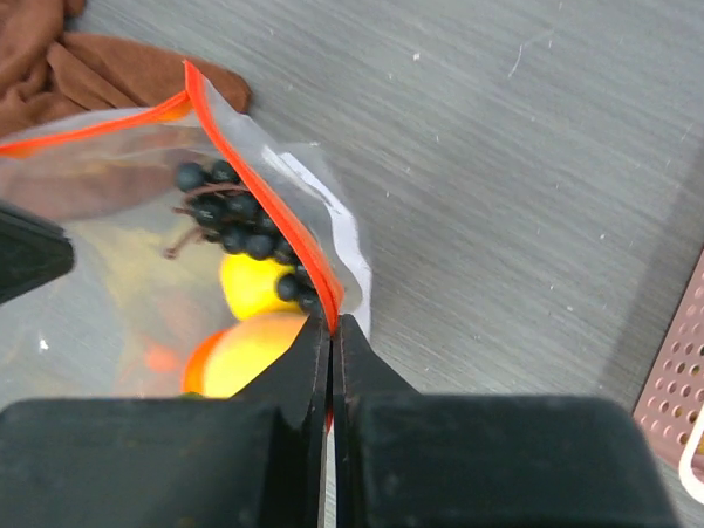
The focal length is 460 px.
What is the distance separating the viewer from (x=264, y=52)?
410 mm

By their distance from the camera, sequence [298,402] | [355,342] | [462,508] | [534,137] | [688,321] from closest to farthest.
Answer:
1. [462,508]
2. [298,402]
3. [355,342]
4. [688,321]
5. [534,137]

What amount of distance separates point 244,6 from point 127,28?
11.3 cm

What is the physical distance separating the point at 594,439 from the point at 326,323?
101 millimetres

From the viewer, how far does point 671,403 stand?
1.040ft

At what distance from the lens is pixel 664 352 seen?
35.1cm

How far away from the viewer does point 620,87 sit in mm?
385

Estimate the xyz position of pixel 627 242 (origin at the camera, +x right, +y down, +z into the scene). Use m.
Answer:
(0.221, -0.017, 0.373)

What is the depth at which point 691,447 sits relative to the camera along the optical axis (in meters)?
0.277

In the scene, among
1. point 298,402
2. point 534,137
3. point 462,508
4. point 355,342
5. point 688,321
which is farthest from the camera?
point 534,137

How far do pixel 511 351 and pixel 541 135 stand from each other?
18.1cm

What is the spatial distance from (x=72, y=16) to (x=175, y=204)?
0.712ft

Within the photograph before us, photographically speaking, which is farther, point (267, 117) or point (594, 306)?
point (267, 117)

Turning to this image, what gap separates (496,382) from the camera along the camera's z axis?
0.370 meters

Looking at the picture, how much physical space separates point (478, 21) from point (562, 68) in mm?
82

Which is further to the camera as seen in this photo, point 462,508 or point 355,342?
point 355,342

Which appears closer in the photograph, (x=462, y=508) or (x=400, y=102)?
(x=462, y=508)

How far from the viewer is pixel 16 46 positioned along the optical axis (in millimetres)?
390

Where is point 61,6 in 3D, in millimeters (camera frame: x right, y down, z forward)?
(-264, -234, 407)

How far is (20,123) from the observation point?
0.399 metres

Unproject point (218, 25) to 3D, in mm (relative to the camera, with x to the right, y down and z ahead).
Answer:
(-122, -219, 415)

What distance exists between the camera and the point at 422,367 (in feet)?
1.230

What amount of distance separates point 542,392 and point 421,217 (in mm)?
171
